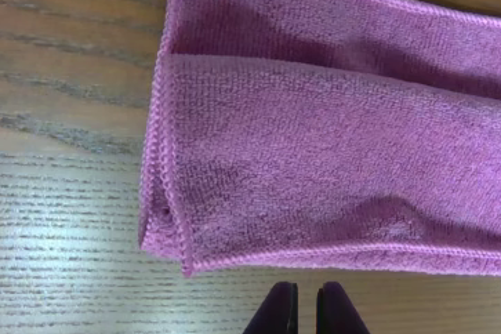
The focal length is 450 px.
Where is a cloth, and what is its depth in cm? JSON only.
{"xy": [394, 133], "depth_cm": 18.3}
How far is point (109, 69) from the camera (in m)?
0.167
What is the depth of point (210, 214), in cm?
16.4
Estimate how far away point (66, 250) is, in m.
0.180
